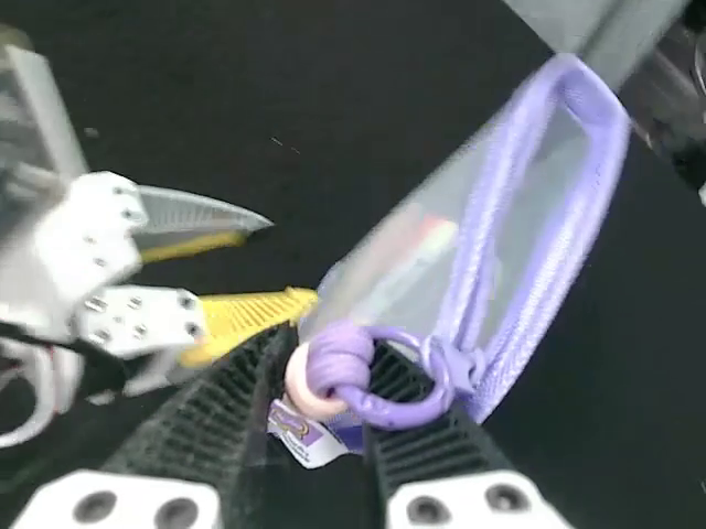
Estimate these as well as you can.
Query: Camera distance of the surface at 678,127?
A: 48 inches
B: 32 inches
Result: A: 48 inches
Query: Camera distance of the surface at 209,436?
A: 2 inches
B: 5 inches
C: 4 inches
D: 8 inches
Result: C: 4 inches
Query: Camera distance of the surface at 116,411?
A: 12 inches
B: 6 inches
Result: A: 12 inches
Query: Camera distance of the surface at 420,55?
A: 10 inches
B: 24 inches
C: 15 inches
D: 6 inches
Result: C: 15 inches
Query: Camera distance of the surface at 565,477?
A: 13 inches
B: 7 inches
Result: A: 13 inches
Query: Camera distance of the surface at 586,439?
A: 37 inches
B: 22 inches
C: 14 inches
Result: C: 14 inches
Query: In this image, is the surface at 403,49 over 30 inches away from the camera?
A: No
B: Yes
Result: A: No
